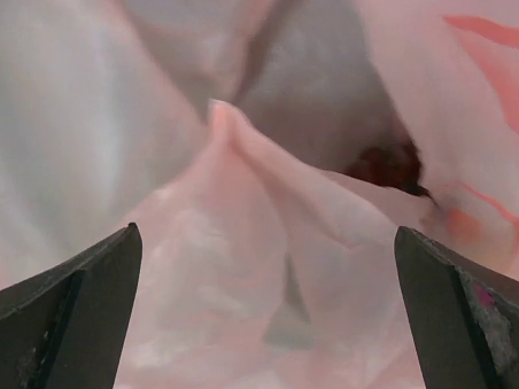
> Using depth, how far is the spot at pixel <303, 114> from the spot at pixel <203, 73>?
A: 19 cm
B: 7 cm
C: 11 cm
B
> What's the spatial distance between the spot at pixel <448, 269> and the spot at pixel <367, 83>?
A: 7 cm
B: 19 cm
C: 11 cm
B
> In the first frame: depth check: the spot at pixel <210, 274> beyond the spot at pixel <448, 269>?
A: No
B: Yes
B
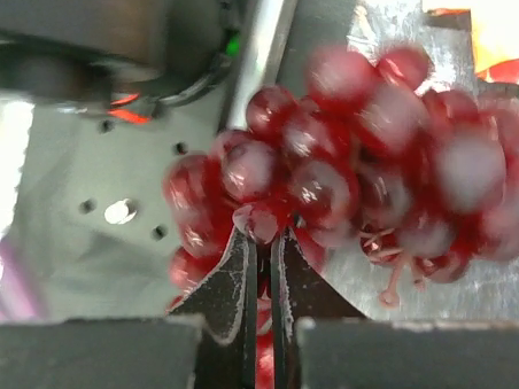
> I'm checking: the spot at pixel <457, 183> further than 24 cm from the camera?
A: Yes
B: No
B
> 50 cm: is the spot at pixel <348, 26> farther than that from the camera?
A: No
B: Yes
A
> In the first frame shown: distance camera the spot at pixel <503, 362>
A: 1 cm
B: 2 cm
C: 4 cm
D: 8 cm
D
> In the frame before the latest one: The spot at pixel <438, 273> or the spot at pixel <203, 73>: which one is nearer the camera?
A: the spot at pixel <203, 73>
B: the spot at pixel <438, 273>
B
